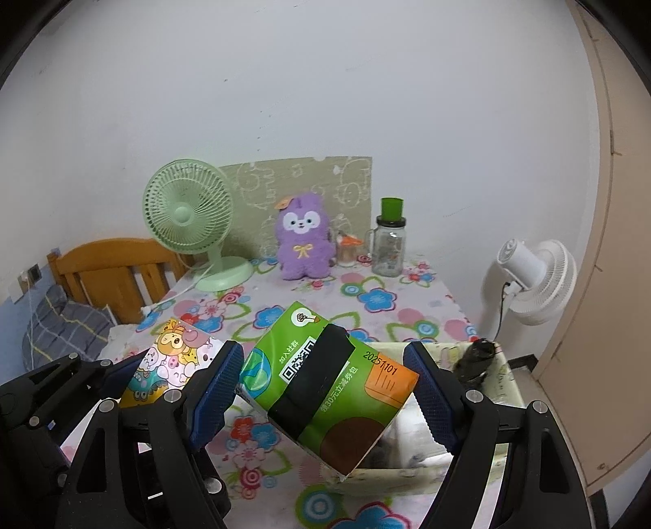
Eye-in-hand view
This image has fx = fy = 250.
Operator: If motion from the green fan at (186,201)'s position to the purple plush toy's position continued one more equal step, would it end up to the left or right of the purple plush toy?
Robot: Right.
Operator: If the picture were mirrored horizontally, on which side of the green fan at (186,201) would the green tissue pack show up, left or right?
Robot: Left.
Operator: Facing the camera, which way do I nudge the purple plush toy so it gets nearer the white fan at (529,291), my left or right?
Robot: Left.
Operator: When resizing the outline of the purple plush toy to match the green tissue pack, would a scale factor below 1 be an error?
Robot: No.
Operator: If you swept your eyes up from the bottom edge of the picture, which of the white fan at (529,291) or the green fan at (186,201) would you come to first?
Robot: The white fan.
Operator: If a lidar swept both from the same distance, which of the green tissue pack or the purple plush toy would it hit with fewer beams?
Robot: The green tissue pack.
